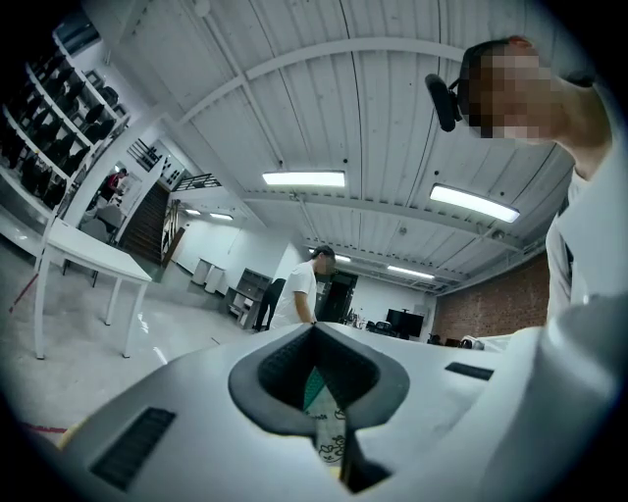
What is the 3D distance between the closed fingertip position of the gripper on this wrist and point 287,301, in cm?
114.9

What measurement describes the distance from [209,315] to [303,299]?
289.5 cm

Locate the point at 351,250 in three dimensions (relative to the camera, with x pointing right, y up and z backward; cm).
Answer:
(114.2, 2.9, -432.6)

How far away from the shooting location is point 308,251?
5188 millimetres

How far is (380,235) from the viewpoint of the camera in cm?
322.5

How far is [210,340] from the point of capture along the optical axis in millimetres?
1781

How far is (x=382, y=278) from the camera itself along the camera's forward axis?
16.382 ft

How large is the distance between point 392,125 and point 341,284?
17.735ft

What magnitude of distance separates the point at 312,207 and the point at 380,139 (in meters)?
1.959

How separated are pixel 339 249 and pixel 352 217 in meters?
1.603

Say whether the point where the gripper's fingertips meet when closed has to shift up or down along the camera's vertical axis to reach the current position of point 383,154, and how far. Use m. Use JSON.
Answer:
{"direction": "up", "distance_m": 1.259}

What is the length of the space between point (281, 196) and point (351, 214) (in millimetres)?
1503

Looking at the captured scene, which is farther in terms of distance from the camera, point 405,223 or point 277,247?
point 277,247

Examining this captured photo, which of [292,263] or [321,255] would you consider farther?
[292,263]

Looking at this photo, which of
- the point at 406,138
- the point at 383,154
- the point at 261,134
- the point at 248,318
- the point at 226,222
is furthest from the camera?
the point at 226,222

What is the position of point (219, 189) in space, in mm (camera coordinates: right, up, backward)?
(-2713, 1790, -3690)

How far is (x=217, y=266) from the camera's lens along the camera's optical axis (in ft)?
12.600

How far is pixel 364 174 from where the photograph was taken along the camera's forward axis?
6.352 feet

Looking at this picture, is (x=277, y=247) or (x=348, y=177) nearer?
(x=348, y=177)

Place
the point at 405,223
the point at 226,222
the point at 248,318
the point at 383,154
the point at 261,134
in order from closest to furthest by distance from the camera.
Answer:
the point at 383,154
the point at 261,134
the point at 405,223
the point at 248,318
the point at 226,222

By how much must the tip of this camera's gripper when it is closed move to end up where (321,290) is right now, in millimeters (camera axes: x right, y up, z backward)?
(318, -1548, -5800)

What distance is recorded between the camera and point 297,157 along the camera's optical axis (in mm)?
2039

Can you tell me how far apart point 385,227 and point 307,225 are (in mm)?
1961

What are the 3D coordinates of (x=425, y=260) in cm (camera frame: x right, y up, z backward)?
(296.8, -23.5, -339.0)

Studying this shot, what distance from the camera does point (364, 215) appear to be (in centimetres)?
277.6

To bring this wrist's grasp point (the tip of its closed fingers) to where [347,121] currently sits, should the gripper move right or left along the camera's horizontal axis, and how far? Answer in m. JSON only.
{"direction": "right", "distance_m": 0.378}

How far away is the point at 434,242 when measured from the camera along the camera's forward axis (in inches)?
103.37
